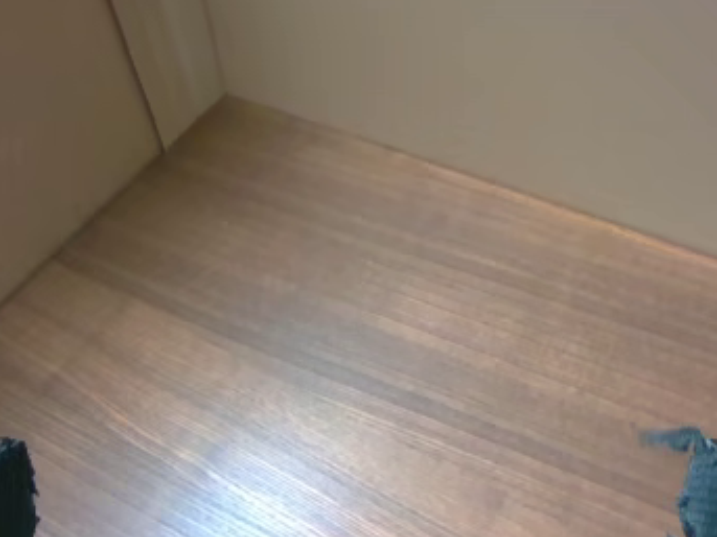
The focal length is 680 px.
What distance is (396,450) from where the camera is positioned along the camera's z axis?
517 millimetres

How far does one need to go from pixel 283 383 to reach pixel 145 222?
0.244 metres

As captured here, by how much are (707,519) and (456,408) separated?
17.71 inches

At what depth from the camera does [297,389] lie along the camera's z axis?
0.555 metres

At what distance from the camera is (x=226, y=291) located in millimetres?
624

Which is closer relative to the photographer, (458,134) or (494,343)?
(494,343)

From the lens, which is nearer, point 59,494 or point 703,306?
point 59,494

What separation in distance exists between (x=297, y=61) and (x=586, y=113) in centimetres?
30.4

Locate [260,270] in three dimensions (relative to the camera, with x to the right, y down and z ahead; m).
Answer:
(-0.091, 0.001, 0.635)

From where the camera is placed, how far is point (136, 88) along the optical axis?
693 mm

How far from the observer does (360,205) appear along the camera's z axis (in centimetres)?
67.7

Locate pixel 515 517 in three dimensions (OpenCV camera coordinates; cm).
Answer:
(10.9, 17.2, 48.0)

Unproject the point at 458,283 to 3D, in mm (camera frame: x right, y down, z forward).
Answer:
(89, 12, 607)

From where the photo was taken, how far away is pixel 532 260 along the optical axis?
24.30 inches

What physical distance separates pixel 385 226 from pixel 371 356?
0.143m

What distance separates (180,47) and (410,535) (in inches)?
21.20

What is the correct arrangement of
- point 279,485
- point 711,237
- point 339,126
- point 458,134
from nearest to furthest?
point 279,485, point 711,237, point 458,134, point 339,126

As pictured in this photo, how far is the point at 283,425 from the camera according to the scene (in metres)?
0.537

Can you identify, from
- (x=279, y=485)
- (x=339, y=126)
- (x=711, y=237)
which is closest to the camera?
(x=279, y=485)

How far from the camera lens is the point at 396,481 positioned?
502mm

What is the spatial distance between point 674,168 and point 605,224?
0.310 ft

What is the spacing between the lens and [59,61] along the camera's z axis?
1.962 ft

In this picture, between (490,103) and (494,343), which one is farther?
(490,103)
